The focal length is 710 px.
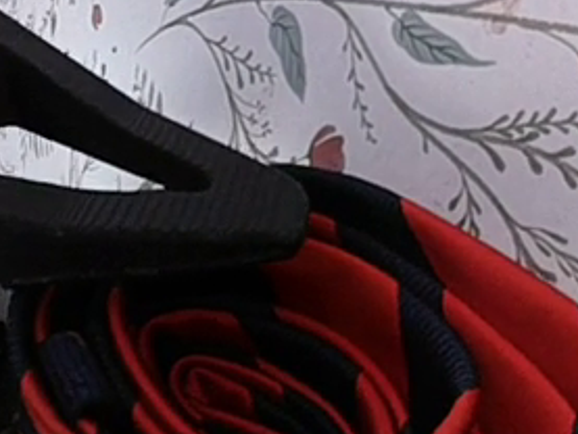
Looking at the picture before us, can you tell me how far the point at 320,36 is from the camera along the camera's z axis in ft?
0.458

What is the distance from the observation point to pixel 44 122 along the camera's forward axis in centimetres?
12.1

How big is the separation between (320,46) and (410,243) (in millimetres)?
49

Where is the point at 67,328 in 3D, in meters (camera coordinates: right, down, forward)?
(-0.035, 0.017, 0.107)

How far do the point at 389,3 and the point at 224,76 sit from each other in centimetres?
5.9

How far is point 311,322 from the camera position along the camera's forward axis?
0.111 metres

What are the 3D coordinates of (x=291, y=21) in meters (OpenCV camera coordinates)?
(0.000, -0.041, 0.148)

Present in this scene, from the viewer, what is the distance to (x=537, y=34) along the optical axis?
0.098m

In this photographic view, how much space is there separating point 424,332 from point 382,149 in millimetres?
39

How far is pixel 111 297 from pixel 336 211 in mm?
40

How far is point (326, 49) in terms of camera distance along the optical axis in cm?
13.8

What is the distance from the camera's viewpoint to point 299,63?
145mm

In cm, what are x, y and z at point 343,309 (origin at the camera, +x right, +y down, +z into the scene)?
(0.8, 1.4, 10.9)

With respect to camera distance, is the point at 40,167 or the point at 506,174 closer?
the point at 506,174

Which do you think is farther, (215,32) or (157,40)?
(157,40)

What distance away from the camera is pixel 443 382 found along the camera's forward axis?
9.6 centimetres

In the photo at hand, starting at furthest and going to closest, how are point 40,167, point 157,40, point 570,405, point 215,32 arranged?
point 40,167, point 157,40, point 215,32, point 570,405

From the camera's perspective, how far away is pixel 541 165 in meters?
0.098

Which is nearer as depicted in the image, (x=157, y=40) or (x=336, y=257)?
(x=336, y=257)

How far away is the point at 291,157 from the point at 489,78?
0.054 metres

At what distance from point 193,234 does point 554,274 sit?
51 mm

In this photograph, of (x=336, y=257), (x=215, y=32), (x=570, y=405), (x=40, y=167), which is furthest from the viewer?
(x=40, y=167)

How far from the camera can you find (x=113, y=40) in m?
0.231
